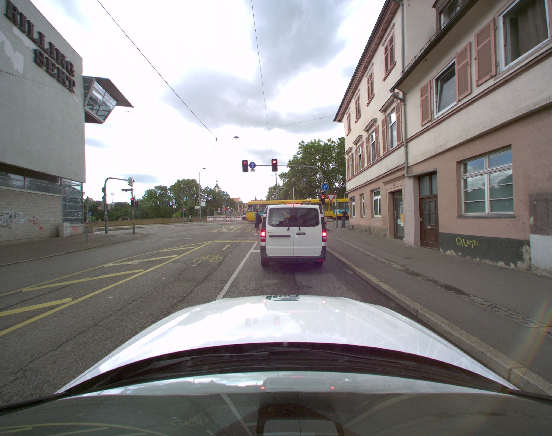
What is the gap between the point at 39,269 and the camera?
21.6ft

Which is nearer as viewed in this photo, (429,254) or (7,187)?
(429,254)

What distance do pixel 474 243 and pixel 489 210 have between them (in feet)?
3.37

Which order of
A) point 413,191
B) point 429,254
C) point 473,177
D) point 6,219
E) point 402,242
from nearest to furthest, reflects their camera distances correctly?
point 473,177 < point 429,254 < point 413,191 < point 402,242 < point 6,219

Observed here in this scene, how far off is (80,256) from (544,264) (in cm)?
1496

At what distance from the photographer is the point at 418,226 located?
8.97 metres

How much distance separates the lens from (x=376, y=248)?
8.75m

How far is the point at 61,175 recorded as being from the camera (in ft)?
51.1

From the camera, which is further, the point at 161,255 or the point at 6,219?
the point at 6,219

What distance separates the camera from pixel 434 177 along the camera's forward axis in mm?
8107

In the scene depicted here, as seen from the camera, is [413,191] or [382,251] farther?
[413,191]

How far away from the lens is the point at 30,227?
14311 mm

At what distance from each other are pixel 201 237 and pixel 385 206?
11.7 metres

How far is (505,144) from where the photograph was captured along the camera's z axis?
5.35 metres

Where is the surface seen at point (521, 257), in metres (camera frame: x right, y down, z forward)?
(5.88, 0.97, 5.02)

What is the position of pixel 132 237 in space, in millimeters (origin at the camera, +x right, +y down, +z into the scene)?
(-11643, 1591, 16374)

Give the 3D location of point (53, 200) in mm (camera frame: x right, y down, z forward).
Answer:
(-17698, -1226, 16161)

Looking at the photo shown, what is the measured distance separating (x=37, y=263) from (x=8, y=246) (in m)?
8.23

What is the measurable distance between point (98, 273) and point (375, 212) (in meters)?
14.2

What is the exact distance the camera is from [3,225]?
1253 cm

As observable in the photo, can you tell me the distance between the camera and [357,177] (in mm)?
16410

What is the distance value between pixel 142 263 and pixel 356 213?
1508cm

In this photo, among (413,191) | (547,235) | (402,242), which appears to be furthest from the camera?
(402,242)
